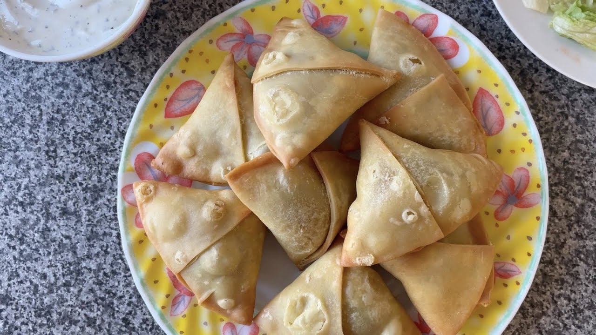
Operator: Could you tell me the width of the triangular pastry at 309,89?
Robot: 2.8 inches.
